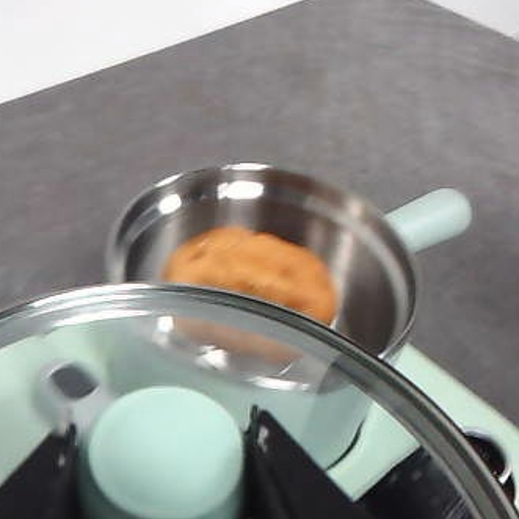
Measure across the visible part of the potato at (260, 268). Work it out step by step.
Physical size ≈ 8.6 cm
Endpoints: (179, 247), (338, 289)
Size in pixels = sqrt((338 - 179)^2 + (289 - 247)^2) = 164 px
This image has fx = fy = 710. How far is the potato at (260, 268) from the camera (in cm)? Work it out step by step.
Depth = focal length * physical size / size in pixels = 710 * 8.6 / 164 = 37.2 cm
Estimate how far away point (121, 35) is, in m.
0.764
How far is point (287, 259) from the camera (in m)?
0.369
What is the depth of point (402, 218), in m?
0.425
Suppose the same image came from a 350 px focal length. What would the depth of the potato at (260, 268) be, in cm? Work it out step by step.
Depth = focal length * physical size / size in pixels = 350 * 8.6 / 164 = 18.4 cm
